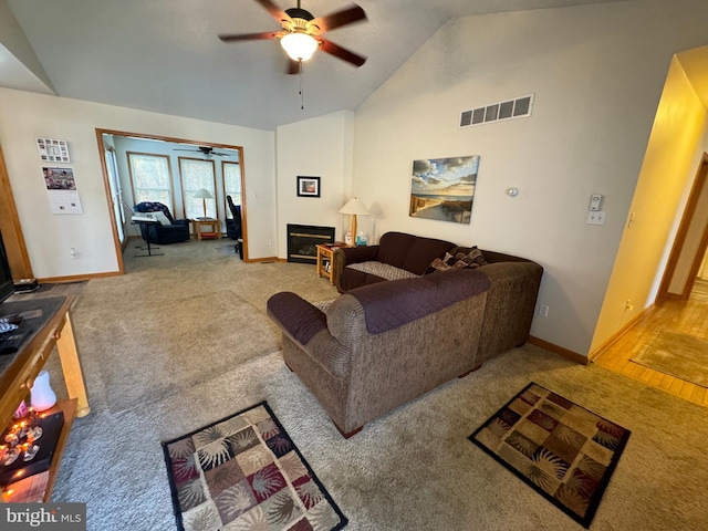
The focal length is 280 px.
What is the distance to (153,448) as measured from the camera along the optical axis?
1.47 m

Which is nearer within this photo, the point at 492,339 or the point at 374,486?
the point at 374,486

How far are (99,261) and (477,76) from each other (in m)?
5.36

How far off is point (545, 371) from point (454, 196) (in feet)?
6.30

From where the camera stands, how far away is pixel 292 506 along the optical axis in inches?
48.4

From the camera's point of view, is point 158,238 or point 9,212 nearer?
point 9,212

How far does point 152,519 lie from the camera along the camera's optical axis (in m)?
1.15

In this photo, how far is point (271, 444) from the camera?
1523 mm

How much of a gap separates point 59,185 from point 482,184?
5175 millimetres

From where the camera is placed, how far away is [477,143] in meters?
2.91

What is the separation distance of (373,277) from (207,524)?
7.82 feet

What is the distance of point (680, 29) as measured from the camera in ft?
5.92

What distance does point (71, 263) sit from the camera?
3.85 meters

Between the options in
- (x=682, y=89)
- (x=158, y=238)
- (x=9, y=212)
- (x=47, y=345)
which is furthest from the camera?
(x=158, y=238)

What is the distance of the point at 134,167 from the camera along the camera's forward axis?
21.9 feet

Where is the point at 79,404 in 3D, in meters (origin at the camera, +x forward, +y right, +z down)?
(1.65, -1.61, 0.81)

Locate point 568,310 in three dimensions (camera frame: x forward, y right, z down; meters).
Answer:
(2.44, 1.85, 0.39)

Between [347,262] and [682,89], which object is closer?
[682,89]

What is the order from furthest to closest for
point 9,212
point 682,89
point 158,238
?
point 158,238, point 9,212, point 682,89

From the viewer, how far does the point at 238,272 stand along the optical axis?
4562 millimetres

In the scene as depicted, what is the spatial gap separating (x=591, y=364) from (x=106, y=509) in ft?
10.8

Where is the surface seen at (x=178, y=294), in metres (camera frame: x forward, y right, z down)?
(3.52, -2.19, 0.37)

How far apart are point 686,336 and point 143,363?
16.9 ft
